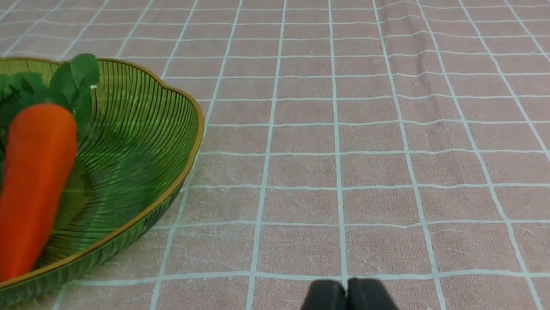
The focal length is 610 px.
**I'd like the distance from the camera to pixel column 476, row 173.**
about 0.390 m

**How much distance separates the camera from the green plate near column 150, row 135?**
about 0.426 m

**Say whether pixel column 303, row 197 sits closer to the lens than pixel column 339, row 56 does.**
yes

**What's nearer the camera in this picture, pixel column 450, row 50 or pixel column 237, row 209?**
pixel column 237, row 209

